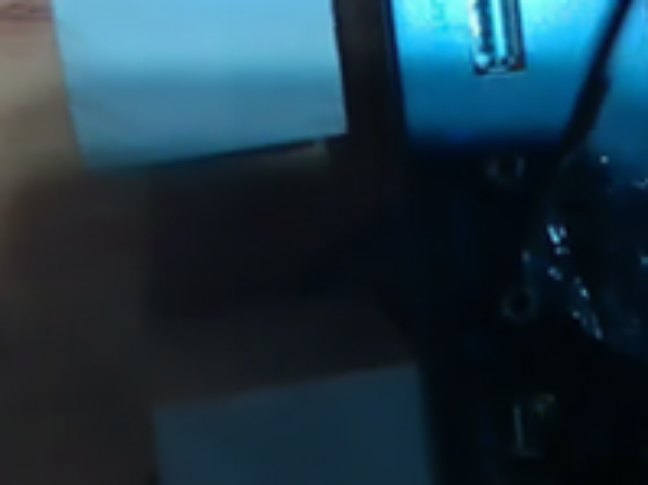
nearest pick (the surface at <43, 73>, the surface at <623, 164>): the surface at <623, 164>
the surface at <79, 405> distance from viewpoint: 12.6 in
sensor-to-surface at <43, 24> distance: 11.9 in
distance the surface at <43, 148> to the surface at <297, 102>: 3.0 in
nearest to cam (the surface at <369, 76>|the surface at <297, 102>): the surface at <297, 102>
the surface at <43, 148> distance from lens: 12.1 in
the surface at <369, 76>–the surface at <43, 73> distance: 2.7 in
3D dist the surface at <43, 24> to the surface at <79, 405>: 3.2 in
